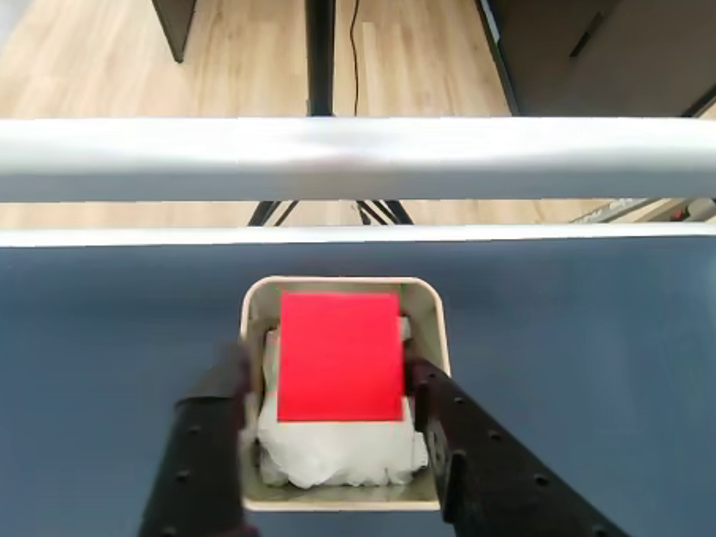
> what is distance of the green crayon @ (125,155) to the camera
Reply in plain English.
I can't see the green crayon here.
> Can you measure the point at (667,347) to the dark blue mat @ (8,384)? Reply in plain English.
The direct distance between the point at (667,347) and the dark blue mat @ (8,384) works out to 322 millimetres.
